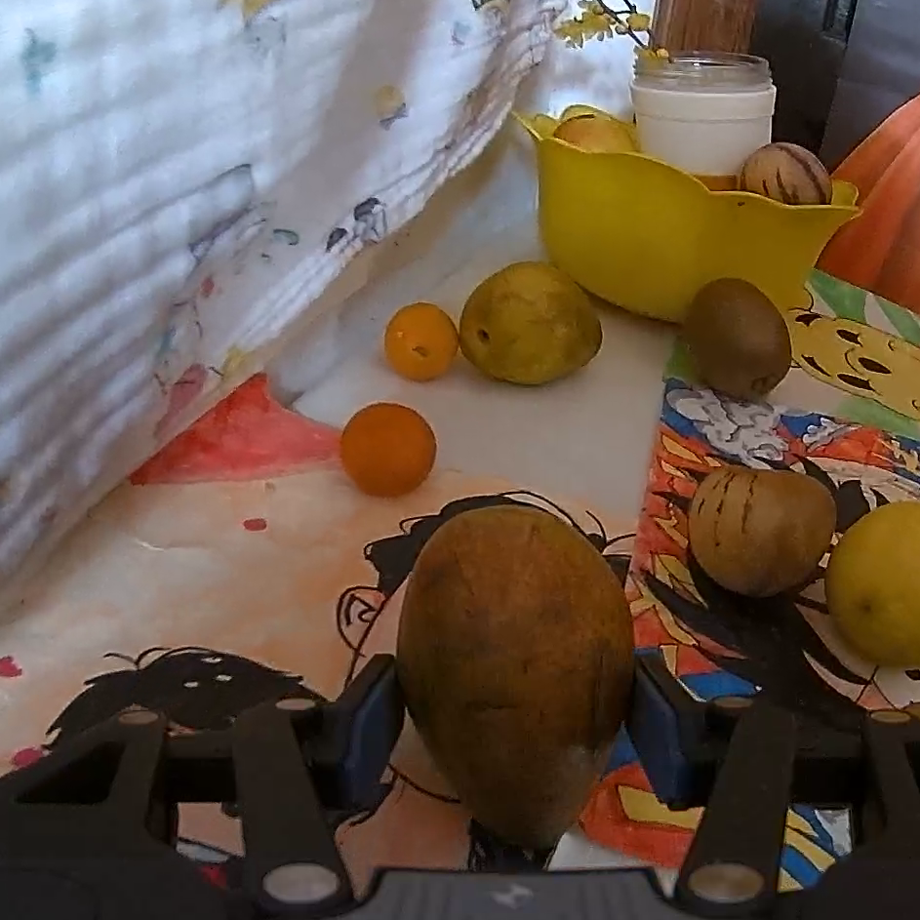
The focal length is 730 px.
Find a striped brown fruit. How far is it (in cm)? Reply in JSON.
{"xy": [762, 531], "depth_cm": 20.9}
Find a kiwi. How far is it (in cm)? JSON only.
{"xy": [738, 336], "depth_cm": 32.1}
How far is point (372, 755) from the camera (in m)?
0.113
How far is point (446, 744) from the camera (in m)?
0.134
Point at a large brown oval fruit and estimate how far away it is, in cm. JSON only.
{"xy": [516, 670], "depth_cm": 13.0}
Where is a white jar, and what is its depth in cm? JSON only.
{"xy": [703, 114], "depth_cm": 33.0}
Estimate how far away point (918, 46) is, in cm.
55.4
